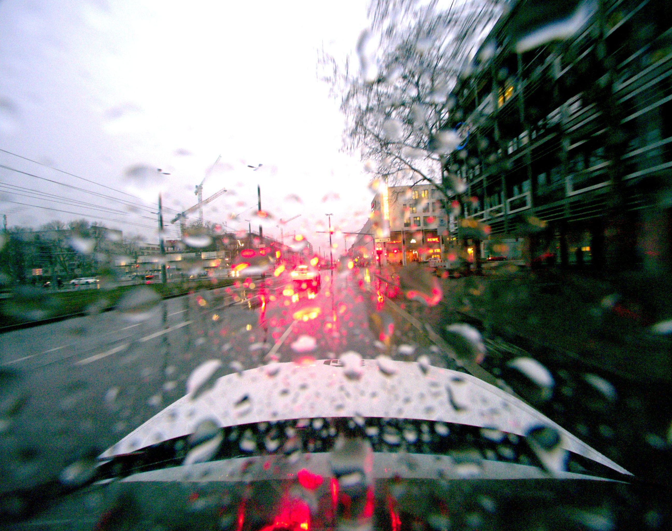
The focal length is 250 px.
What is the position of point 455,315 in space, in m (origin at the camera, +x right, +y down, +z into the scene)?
(3.30, 1.45, 7.20)

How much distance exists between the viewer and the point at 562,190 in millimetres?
15618

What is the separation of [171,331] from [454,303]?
8544 mm

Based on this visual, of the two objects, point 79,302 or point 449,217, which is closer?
point 79,302

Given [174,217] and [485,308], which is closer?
[485,308]

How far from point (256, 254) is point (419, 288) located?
2451 cm

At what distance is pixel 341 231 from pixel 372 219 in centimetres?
444

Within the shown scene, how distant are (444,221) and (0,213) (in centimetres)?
3108

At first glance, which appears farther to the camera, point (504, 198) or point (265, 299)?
point (265, 299)

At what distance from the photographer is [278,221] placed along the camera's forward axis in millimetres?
33096

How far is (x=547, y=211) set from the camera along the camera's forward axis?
15527 mm

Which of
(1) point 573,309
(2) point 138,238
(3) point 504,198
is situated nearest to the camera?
(1) point 573,309

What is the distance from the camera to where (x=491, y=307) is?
24.8ft

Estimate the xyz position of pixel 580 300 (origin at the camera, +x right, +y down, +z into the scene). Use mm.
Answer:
(7304, 1092, 7669)

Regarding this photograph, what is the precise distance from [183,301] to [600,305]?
21.1 meters

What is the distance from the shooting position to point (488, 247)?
6883 centimetres

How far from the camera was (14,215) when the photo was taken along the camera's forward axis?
819cm

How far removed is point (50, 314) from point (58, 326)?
2492mm

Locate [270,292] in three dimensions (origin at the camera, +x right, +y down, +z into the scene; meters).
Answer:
(-9.35, 3.76, 33.32)

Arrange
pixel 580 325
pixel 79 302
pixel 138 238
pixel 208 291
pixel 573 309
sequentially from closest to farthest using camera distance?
pixel 580 325
pixel 573 309
pixel 79 302
pixel 208 291
pixel 138 238

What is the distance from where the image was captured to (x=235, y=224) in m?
31.6

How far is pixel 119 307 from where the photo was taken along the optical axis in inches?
408

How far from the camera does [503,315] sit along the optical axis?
6562 millimetres
